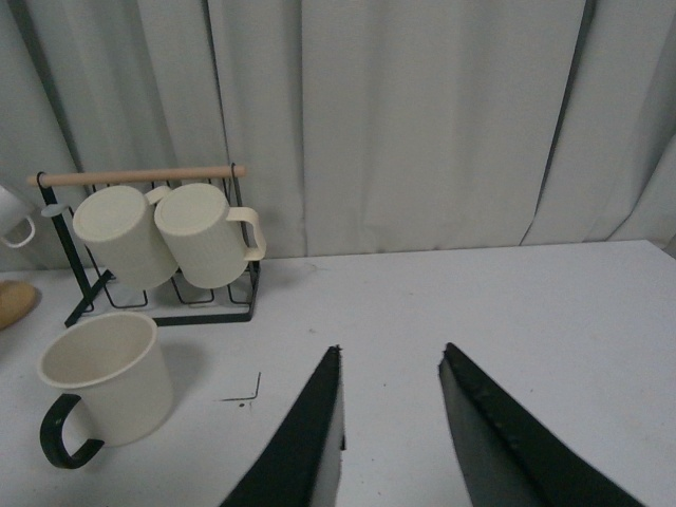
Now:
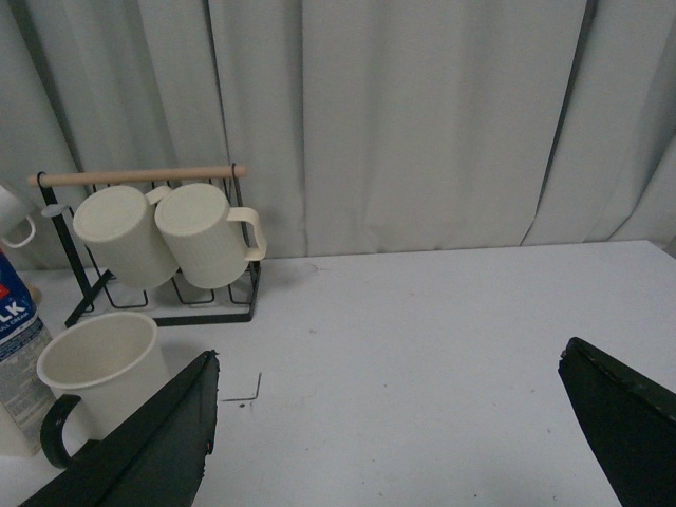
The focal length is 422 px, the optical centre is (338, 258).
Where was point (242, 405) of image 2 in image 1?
[241, 404]
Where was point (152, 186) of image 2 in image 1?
[152, 186]
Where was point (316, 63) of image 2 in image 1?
[315, 63]
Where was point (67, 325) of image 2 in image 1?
[66, 325]
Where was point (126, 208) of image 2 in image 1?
[125, 208]
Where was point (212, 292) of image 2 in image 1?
[212, 291]
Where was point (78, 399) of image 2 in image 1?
[78, 399]
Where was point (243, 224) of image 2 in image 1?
[242, 224]
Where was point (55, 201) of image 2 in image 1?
[55, 201]
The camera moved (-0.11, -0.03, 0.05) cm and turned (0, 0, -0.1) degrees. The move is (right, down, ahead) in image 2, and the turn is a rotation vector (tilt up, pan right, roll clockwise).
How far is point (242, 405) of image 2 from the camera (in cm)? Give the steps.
Same point in image 1: (241, 404)
Lens distortion: small
Corrected for the turn = (241, 404) rotated by (0, 0, 0.1) degrees = (241, 404)
Shift in x = 241 - 242 = -1 px, too small to triangulate
Depth ~ 41.2 cm
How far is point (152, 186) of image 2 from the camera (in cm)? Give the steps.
Same point in image 1: (152, 186)
Lens distortion: small
Corrected for the turn = (152, 186) rotated by (0, 0, 0.1) degrees = (152, 186)
Shift in x = 152 - 152 = 0 px, too small to triangulate
Depth ~ 48.7 cm
